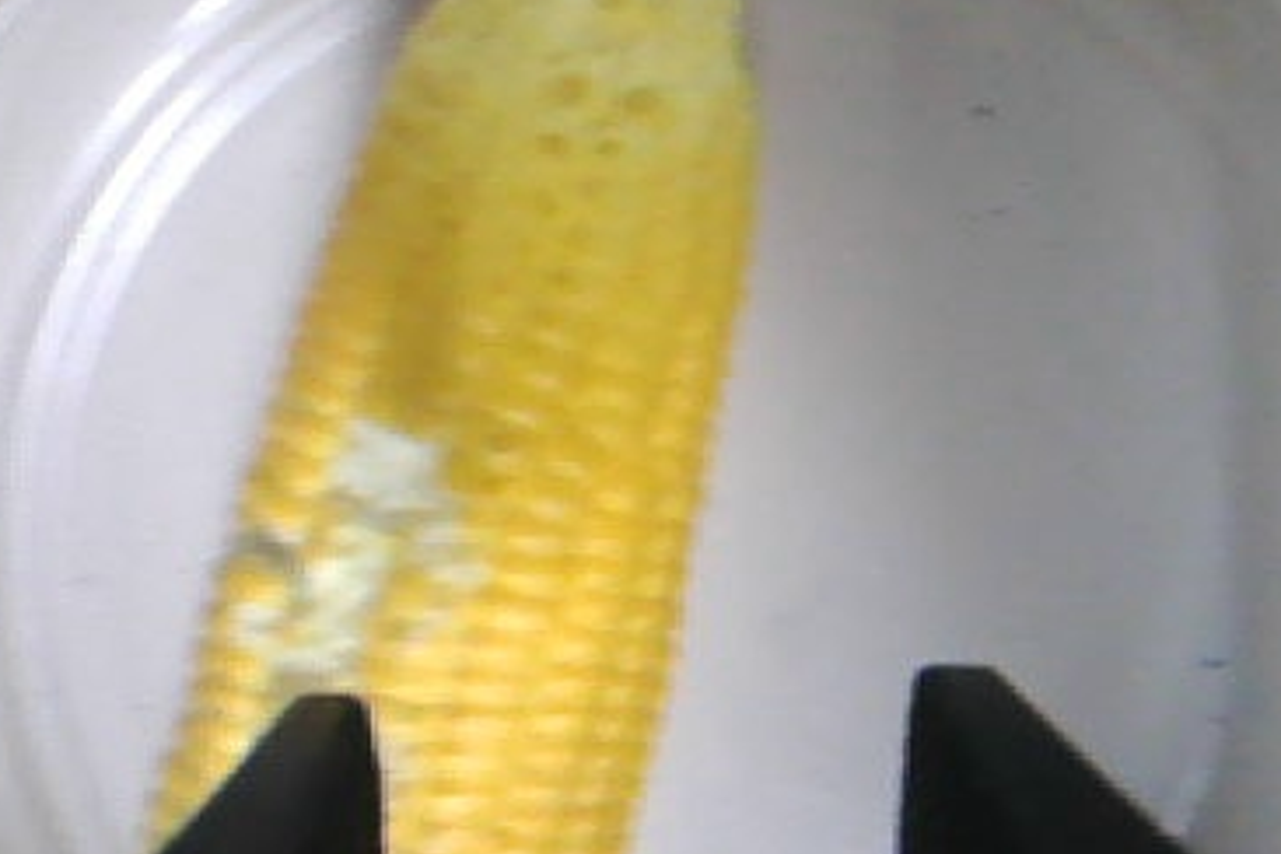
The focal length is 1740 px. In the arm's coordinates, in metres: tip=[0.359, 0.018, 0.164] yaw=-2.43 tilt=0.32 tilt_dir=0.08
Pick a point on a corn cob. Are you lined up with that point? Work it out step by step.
Corn cob: pixel (516, 467)
Where the gripper would land: (800, 491)
Offset right in the picture ≈ -0.022 m
Offset up in the picture ≈ 0.010 m
Picture right, in the arm's axes = (cos(yaw), sin(yaw)) = (cos(-2.43), sin(-2.43)) = (-0.757, -0.653)
Picture up, in the arm's axes = (-sin(yaw), cos(yaw)) = (0.653, -0.757)
Move = offset right × picture right + offset up × picture up = -0.022 × (-0.757, -0.653) + 0.010 × (0.653, -0.757) = (0.023, 0.007) m
Target = tip + move = (0.359, 0.018) + (0.023, 0.007) = (0.382, 0.025) m
Distance to move = √(0.023² + 0.007²) = 0.024 m
Lined up (within 0.02 m)? 0.024 ≥ 0.02, so no
